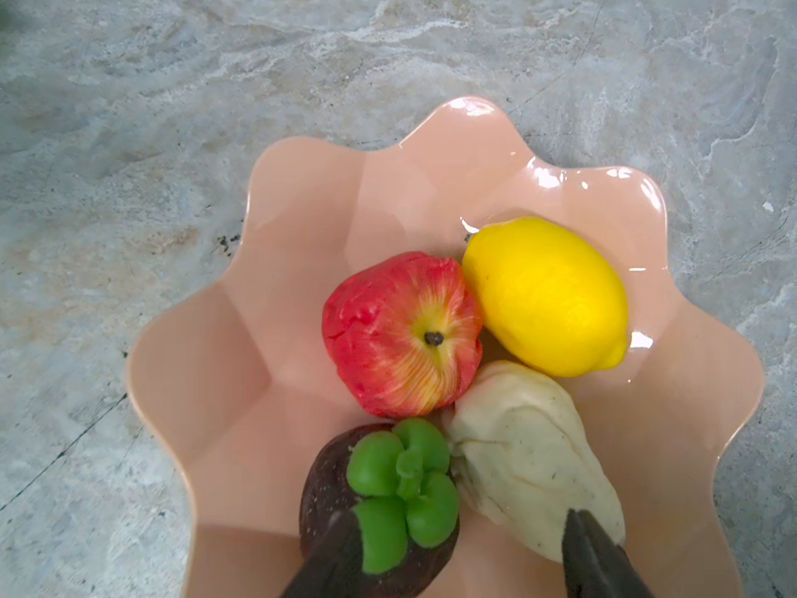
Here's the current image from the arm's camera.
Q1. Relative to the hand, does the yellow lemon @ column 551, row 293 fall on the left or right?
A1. right

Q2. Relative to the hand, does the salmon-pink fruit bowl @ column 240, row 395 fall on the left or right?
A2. left

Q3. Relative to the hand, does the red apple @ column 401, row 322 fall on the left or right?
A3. left

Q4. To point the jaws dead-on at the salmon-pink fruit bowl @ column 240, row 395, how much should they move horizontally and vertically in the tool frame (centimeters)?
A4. left 9.2 cm and down 2.8 cm

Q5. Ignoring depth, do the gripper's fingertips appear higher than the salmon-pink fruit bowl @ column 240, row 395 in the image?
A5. no

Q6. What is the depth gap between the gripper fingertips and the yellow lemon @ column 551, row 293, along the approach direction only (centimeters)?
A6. about 10.1 cm

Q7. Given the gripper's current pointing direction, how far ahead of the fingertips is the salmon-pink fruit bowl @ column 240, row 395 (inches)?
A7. about 3.1 in

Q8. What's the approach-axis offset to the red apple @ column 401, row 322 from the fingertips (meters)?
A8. about 0.077 m

